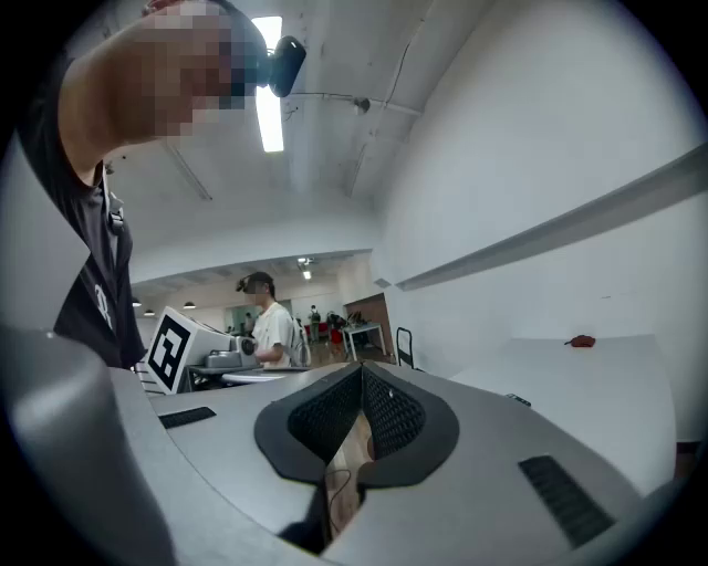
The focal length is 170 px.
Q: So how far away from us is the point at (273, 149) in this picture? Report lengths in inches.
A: about 45.2 in
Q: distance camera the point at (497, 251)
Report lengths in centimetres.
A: about 94.9 cm
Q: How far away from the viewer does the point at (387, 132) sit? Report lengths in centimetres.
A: about 133.6 cm
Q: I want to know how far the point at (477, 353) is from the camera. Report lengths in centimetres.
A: about 120.1 cm
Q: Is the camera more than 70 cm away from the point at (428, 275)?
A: yep
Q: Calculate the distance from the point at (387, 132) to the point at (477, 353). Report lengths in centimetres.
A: about 224.7 cm
